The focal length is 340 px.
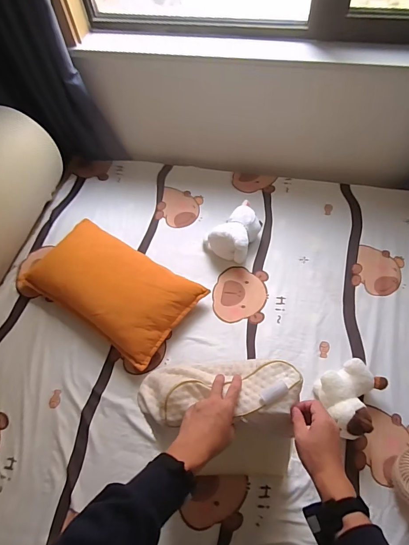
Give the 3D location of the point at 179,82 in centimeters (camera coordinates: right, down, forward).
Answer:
(-9.6, -75.9, 147.0)

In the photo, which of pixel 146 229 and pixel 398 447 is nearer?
pixel 398 447

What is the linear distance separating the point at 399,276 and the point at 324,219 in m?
0.34

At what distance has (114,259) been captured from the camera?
1.18 metres

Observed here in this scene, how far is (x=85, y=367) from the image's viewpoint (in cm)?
105.0

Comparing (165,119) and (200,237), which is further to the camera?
(165,119)

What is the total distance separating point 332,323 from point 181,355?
496mm

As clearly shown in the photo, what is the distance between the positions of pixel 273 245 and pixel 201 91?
75.0cm

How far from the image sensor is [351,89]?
1.29m

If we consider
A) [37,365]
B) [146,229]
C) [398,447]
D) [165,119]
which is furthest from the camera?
[165,119]

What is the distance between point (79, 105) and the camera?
4.515ft

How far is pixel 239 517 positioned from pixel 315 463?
0.50 meters

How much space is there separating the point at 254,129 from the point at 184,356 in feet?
3.54

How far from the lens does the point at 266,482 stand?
851mm

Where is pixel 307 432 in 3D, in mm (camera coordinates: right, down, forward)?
(161, 250, 501)

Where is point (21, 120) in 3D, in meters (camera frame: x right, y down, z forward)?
(-0.570, -0.468, 1.169)

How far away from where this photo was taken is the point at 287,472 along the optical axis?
860mm

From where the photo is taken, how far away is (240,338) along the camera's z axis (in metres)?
1.08

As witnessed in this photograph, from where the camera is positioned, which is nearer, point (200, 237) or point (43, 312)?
point (43, 312)

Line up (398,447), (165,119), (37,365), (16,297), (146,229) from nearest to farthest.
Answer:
(398,447)
(37,365)
(16,297)
(146,229)
(165,119)

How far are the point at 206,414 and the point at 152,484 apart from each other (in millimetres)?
129

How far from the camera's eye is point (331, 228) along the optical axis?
1263 millimetres

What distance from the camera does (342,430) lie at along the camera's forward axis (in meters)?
0.84
